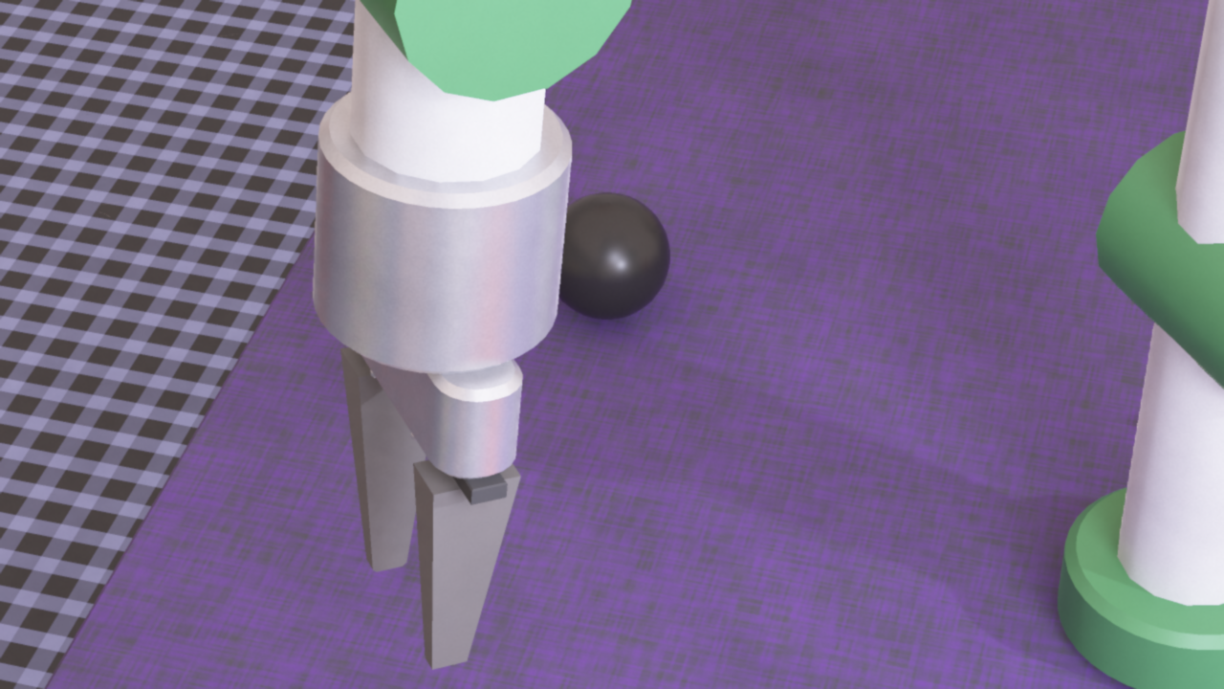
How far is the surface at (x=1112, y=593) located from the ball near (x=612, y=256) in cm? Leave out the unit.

27.7

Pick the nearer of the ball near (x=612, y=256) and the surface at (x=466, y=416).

surface at (x=466, y=416)

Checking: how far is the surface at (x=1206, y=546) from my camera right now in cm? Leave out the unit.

109.5

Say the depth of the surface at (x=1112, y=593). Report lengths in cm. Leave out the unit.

111.9

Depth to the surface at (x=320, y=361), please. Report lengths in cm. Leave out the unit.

127.9

